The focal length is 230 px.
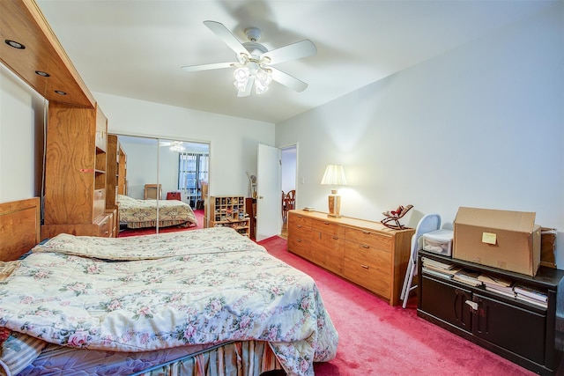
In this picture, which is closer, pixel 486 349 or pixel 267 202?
pixel 486 349

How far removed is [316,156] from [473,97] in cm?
226

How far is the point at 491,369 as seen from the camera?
1539 millimetres

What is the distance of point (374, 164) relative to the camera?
119 inches

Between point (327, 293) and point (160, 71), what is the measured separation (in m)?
3.25

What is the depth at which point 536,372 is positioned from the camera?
1502 millimetres

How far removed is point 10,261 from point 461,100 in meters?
3.94

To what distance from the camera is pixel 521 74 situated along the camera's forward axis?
1857mm

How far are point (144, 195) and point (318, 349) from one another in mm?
3801

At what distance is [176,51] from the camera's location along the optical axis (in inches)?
90.3

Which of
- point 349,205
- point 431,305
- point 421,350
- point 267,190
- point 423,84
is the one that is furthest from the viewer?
point 267,190

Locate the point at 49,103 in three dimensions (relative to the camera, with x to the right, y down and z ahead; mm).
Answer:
(-2187, -797, 2143)

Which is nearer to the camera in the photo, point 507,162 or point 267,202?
point 507,162

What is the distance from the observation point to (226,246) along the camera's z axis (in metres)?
2.01

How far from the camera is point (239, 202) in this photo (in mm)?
4555

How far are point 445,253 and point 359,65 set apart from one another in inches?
82.3

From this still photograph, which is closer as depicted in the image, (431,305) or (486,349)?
(486,349)

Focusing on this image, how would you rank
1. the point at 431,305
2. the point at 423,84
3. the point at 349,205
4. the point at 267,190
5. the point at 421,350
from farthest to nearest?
the point at 267,190, the point at 349,205, the point at 423,84, the point at 431,305, the point at 421,350

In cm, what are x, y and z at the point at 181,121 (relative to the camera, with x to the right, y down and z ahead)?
(-181, -120, 411)

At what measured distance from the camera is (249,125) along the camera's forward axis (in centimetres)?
486

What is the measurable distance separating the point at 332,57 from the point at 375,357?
106 inches

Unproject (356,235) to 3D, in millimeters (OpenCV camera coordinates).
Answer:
(886, 566, 2705)

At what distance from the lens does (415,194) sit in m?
2.58
